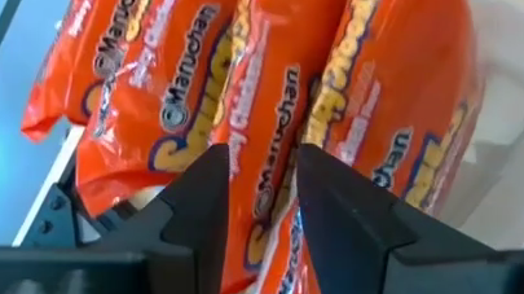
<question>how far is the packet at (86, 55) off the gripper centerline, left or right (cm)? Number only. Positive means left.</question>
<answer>6.4</answer>
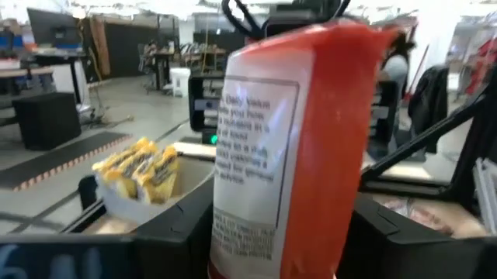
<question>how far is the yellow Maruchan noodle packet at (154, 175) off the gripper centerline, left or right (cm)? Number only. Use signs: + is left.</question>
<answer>18.3</answer>
